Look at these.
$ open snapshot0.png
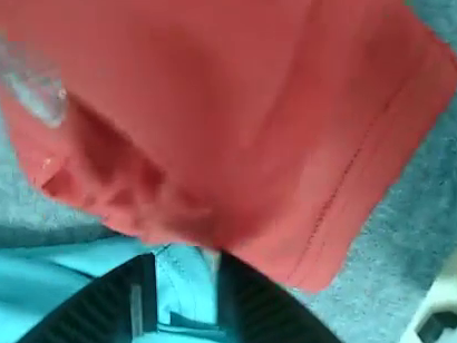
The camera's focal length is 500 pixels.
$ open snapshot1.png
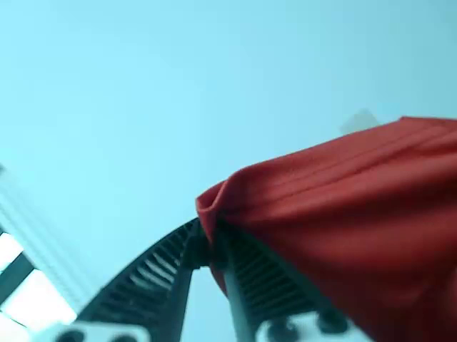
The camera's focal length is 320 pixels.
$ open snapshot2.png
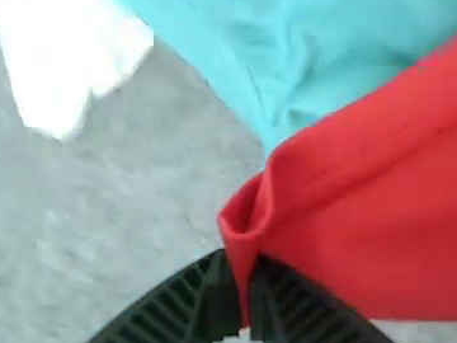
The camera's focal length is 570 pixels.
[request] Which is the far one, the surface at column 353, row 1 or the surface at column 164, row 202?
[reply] The surface at column 164, row 202
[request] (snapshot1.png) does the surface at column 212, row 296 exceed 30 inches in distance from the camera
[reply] No
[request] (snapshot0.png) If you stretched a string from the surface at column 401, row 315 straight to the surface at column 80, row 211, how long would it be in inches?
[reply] Approx. 5.9 inches
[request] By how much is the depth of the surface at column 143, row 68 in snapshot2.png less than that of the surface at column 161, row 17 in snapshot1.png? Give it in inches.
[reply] 12.3 inches
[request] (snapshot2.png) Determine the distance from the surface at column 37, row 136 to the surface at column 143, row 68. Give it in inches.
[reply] Approx. 2.3 inches
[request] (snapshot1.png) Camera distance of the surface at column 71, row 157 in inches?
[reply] Approx. 22.3 inches
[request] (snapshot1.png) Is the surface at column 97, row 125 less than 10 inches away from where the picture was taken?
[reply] No
